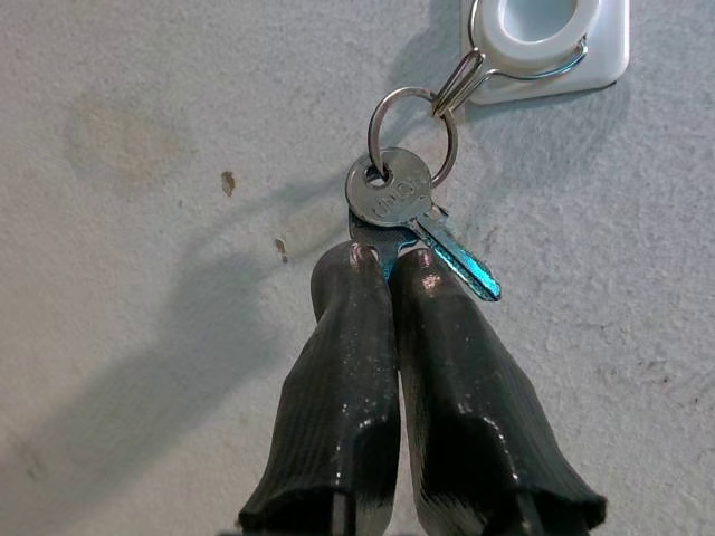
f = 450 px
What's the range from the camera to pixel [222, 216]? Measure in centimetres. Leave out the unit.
17.7
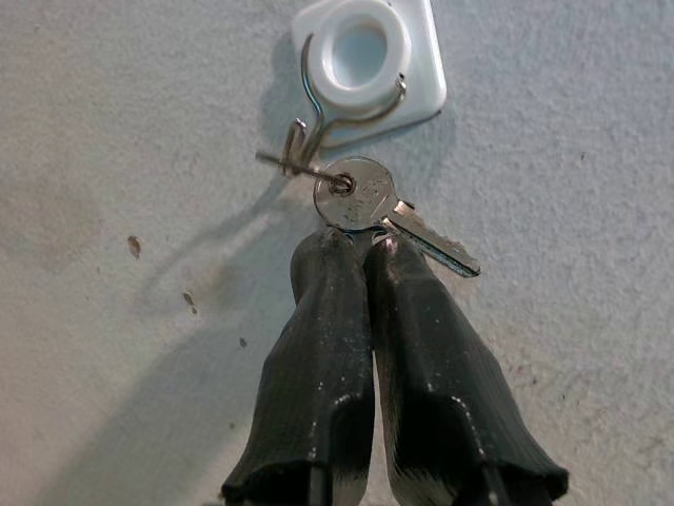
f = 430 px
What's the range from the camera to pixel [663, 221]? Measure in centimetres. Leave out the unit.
10.0
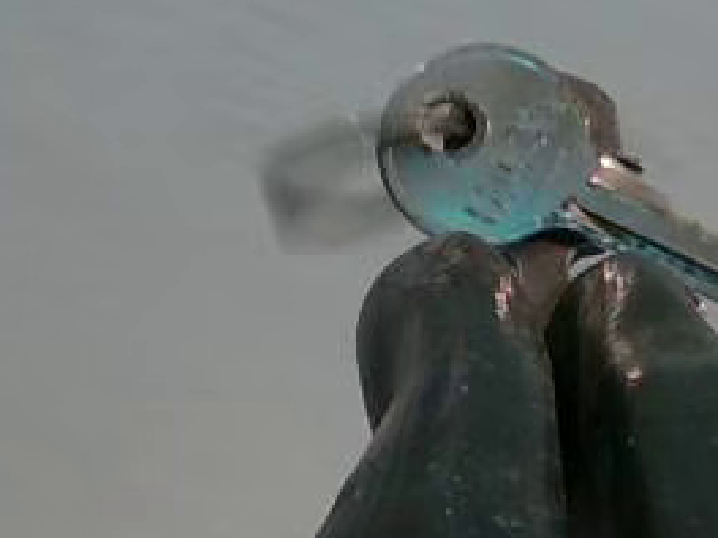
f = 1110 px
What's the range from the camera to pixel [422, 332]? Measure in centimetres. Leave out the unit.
8.5
